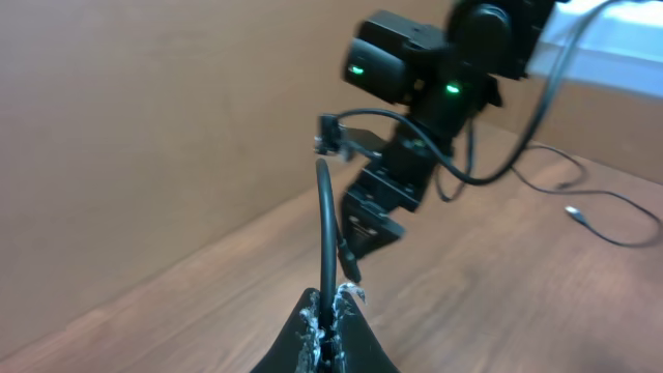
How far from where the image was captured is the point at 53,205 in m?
0.54

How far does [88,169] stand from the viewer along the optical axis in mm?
547

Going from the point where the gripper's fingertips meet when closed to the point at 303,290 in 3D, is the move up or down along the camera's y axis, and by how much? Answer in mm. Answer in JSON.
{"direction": "down", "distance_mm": 164}

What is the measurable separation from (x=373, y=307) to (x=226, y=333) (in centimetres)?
26.3

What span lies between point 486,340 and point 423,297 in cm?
11.9

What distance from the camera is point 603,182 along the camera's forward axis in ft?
2.63

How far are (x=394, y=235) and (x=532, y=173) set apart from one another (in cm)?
71.4

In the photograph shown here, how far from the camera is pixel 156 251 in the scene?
69.0 cm

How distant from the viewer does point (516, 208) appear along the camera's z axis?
0.76 m

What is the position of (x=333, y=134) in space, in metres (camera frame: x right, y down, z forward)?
(0.000, -0.054, 0.347)

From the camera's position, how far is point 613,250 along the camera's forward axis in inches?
25.61

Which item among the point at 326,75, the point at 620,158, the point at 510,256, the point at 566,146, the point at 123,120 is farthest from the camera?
the point at 566,146

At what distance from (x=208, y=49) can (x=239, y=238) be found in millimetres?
401

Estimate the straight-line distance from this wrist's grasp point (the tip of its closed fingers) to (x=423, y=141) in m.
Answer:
0.24

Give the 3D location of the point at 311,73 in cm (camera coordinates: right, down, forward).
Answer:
(-4.7, -24.9, 73.6)

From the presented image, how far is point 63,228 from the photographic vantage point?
0.56 metres

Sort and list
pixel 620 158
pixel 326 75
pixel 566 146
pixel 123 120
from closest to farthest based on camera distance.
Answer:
pixel 123 120
pixel 326 75
pixel 620 158
pixel 566 146

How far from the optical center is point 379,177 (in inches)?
12.29

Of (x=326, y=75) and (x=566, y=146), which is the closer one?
(x=326, y=75)

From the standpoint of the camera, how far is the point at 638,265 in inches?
24.39

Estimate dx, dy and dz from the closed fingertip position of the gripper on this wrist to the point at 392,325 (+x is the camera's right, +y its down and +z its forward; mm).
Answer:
(102, 204, 478)

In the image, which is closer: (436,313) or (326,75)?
(436,313)

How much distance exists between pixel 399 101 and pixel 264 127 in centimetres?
46.6

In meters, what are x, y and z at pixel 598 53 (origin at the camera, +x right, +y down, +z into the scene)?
(0.177, -0.089, 0.222)

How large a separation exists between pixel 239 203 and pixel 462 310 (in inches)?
19.97

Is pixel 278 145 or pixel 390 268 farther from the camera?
pixel 278 145

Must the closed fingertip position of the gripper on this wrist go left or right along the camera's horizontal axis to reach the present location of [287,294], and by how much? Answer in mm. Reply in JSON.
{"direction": "left", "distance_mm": 85}
